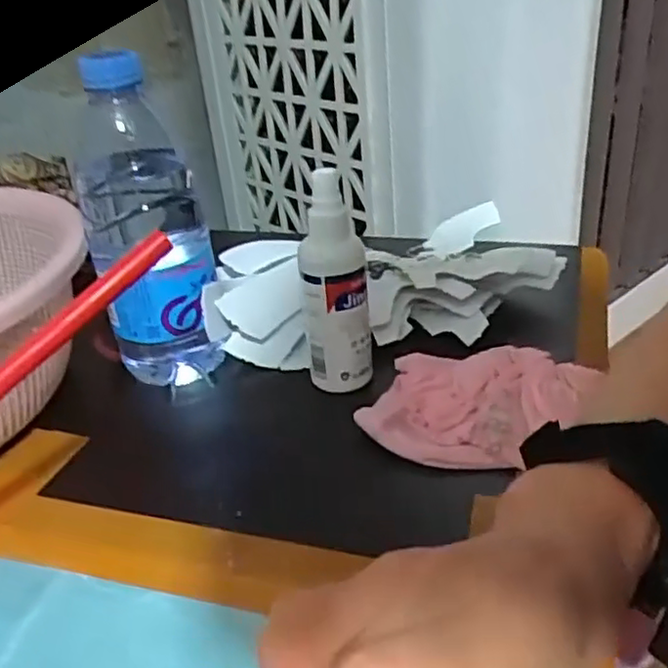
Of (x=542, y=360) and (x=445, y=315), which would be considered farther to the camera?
(x=445, y=315)

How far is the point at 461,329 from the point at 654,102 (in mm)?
458

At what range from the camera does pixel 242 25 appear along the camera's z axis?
0.843 m

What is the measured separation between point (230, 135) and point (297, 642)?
0.853m

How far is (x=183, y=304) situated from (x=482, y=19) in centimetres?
41.0

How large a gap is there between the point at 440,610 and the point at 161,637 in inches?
5.66

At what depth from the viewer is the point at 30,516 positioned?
1.148ft

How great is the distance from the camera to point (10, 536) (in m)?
0.340

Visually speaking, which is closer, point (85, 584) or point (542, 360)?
point (85, 584)

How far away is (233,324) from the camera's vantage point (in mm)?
442

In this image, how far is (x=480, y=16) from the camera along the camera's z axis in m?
0.622

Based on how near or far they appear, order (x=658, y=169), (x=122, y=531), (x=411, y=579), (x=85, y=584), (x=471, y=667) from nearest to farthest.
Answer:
1. (x=471, y=667)
2. (x=411, y=579)
3. (x=85, y=584)
4. (x=122, y=531)
5. (x=658, y=169)

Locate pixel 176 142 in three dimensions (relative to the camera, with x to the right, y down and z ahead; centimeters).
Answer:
(-27.1, -33.0, 118.0)

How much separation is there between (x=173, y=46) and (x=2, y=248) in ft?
2.163

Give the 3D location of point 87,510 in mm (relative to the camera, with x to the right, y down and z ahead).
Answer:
(-126, 90, 351)

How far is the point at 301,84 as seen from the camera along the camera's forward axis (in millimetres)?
814

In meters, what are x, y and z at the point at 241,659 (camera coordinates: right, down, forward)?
(-0.036, 0.127, 0.268)

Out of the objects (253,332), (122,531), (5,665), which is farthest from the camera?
(253,332)

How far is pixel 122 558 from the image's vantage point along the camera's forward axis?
32.5 cm

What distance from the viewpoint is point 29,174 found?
607 mm

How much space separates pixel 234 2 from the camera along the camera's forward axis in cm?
84.3

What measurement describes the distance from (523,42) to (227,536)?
624mm

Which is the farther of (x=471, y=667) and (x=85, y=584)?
(x=85, y=584)
